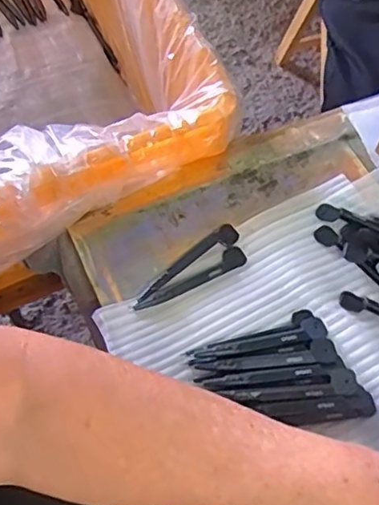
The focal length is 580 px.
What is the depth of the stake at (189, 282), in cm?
44.5
